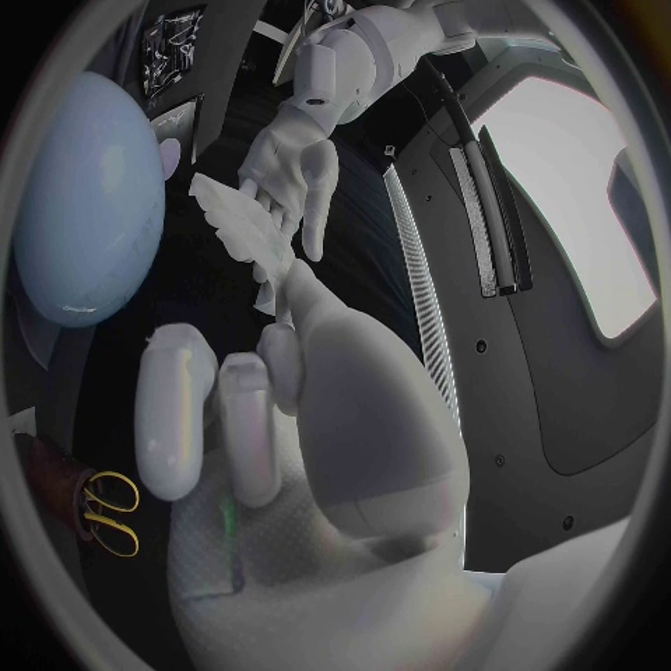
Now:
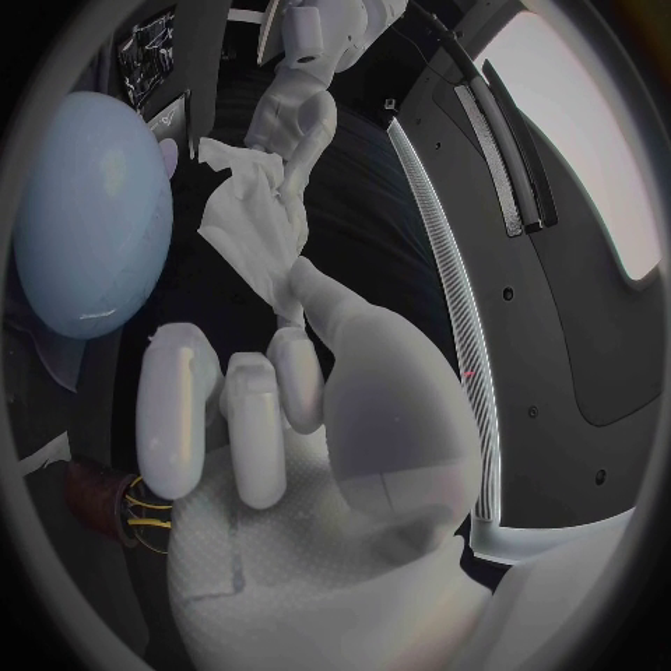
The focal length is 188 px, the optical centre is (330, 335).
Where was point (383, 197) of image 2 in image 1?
[371, 239]
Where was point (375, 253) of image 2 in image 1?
[356, 292]
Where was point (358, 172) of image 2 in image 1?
[350, 210]
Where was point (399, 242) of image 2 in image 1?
[380, 284]
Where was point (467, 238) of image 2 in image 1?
[446, 289]
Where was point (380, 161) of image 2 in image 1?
[373, 203]
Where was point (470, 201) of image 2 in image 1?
[453, 255]
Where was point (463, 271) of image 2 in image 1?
[439, 320]
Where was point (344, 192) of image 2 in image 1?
[334, 227]
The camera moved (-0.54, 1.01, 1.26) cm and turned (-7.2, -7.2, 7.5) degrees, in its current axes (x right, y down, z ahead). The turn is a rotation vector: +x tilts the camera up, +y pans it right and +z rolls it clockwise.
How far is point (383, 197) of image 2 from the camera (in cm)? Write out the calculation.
Match in image 1: (371, 239)
Lens distortion: too large to triangulate
Estimated depth ≈ 133.5 cm
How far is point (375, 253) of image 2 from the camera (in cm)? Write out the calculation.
Match in image 1: (356, 292)
Lens distortion: too large to triangulate
Estimated depth ≈ 109.1 cm
